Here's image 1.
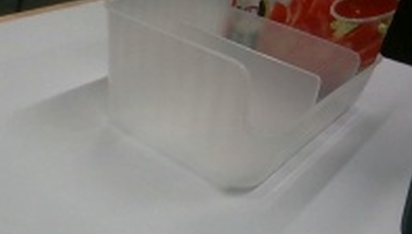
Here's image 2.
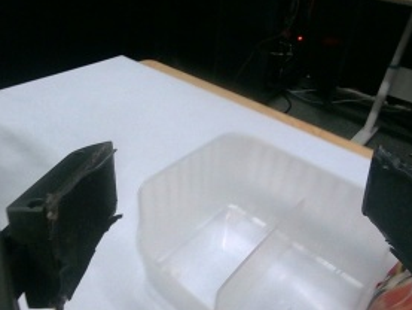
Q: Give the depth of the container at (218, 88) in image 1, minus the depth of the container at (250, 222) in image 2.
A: -0.077 meters
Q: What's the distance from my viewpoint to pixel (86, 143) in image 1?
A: 0.317 meters
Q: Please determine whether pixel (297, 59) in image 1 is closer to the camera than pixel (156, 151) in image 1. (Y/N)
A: N
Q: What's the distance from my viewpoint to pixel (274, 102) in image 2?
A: 2.013 meters
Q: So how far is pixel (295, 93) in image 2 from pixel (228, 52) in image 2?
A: 0.643 meters
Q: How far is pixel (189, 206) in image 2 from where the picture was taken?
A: 0.305 meters
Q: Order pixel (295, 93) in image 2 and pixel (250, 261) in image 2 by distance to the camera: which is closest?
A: Pixel (250, 261) in image 2
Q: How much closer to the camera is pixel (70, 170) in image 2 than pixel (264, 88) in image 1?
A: 0.267 meters
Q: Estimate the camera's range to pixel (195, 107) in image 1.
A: 0.283 meters
